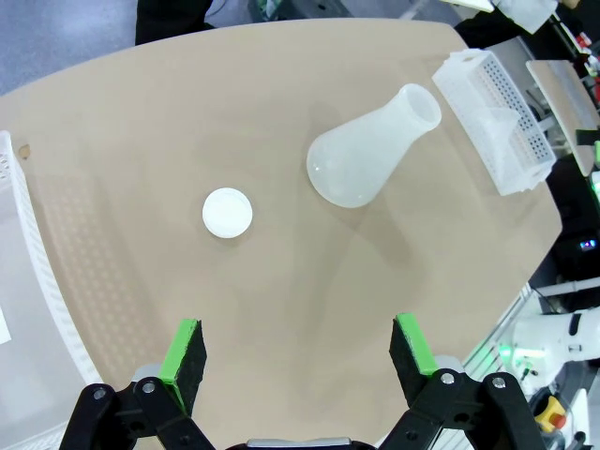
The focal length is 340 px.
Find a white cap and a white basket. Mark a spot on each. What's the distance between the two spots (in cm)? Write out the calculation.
White cap: at (228, 208), depth ≈ 35.5 cm
White basket: at (502, 144), depth ≈ 51.4 cm
Gap in the image plane ≈ 45.5 cm
Depth gap = 51.4 - 35.5 = 15.9 cm
Straight-line distance = sqrt(gap in the image plane^2 + depth gap^2) = sqrt(45.5^2 + 15.9^2) = 48.2 cm
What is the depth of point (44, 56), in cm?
112.4
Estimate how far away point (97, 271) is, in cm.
29.2
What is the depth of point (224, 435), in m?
0.298
